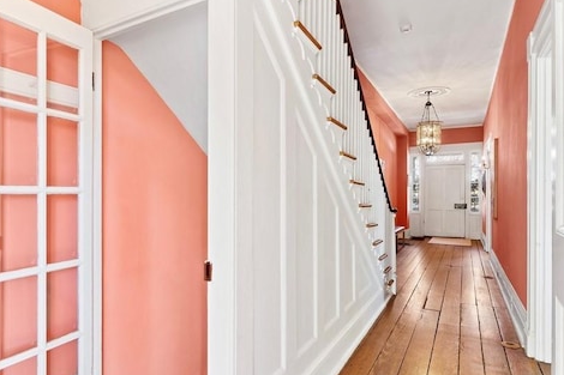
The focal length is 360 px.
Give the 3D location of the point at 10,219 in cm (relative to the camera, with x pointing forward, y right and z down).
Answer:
(149, -122, 14)

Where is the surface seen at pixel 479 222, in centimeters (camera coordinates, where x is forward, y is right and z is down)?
(950, 485, 88)

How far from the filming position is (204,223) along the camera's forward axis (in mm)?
2073

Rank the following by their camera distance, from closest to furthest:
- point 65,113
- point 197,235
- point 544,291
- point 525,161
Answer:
1. point 65,113
2. point 197,235
3. point 544,291
4. point 525,161

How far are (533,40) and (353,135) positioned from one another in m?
1.25

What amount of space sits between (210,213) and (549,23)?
80.6 inches

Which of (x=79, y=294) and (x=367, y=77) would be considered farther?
(x=367, y=77)

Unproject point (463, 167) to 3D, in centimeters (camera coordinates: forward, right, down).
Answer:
(971, 455, -50)

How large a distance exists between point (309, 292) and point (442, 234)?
29.5ft

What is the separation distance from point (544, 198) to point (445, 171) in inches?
308

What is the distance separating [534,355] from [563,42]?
209 centimetres

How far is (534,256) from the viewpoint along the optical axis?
2536 mm

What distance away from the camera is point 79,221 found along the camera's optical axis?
1796mm

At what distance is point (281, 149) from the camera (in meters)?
1.71

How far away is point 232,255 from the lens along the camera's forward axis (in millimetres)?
1347

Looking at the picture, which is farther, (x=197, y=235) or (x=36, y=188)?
(x=197, y=235)

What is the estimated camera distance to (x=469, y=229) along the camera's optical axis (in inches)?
381

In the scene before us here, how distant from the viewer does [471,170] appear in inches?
378

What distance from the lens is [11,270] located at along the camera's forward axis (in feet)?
4.85

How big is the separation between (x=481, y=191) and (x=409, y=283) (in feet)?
17.6

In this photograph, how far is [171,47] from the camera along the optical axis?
1.90 meters

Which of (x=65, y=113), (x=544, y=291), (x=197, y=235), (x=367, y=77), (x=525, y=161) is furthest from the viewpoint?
(x=367, y=77)

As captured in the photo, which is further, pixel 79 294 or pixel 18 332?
pixel 79 294
